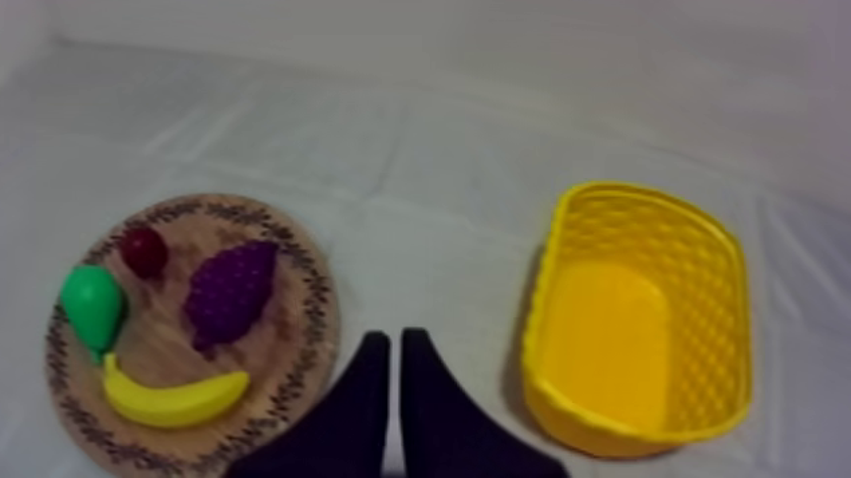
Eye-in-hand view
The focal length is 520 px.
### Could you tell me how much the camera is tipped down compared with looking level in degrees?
55

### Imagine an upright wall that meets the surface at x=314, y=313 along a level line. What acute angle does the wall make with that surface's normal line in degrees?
6

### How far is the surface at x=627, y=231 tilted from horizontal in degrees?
83

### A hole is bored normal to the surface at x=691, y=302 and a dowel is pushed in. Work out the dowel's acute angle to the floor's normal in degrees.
73

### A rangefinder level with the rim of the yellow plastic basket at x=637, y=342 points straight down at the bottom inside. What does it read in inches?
4.2

